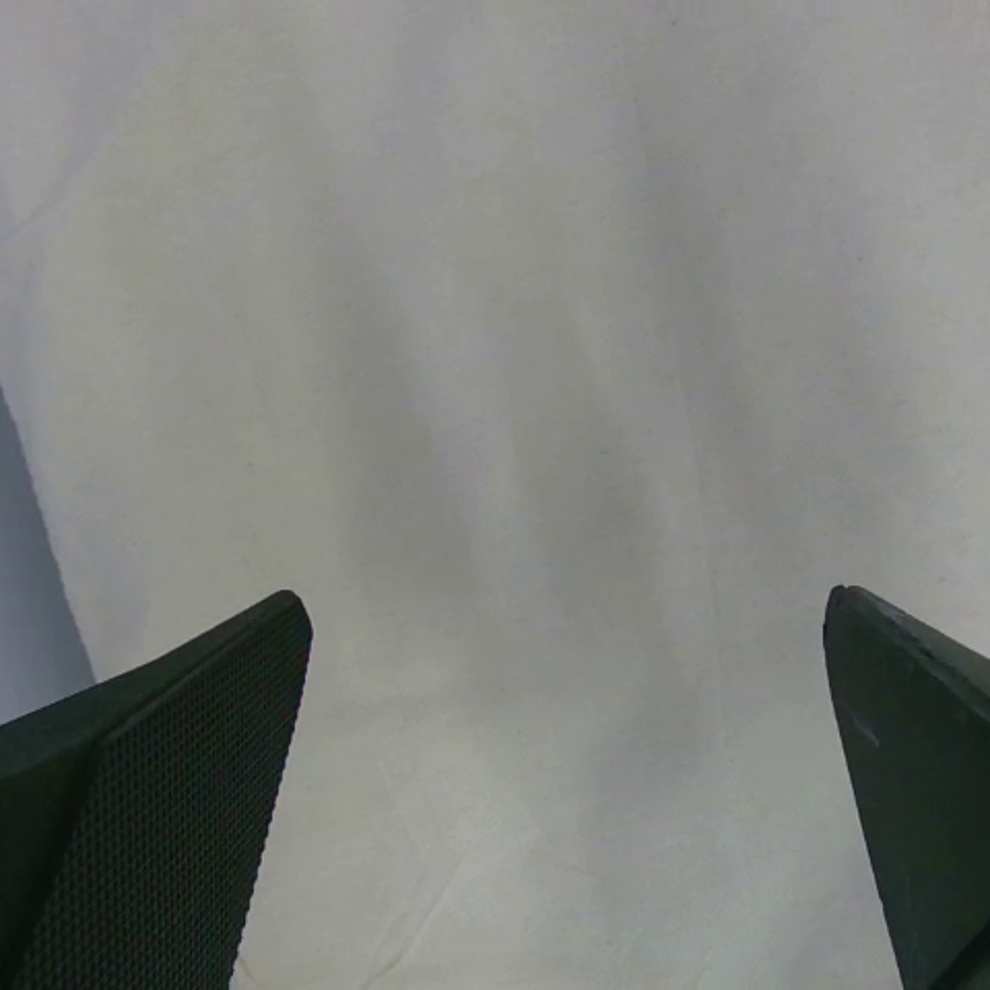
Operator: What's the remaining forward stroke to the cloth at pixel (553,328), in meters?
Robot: 0.103 m
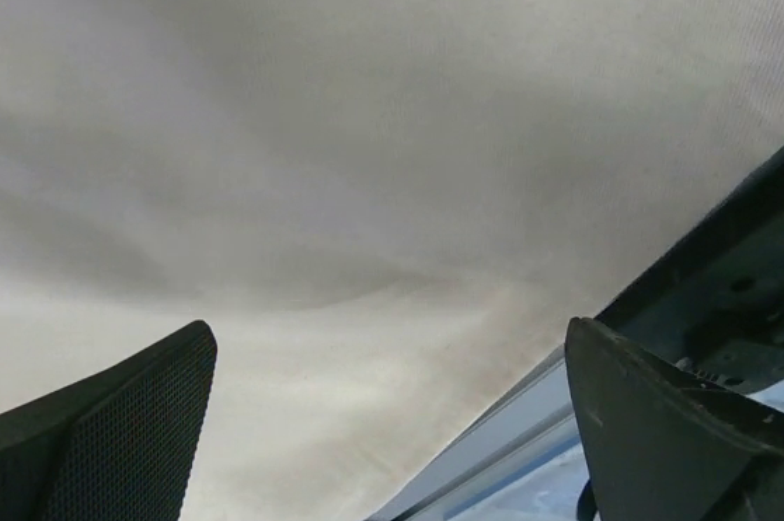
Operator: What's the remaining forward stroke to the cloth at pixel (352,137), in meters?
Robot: 0.024 m
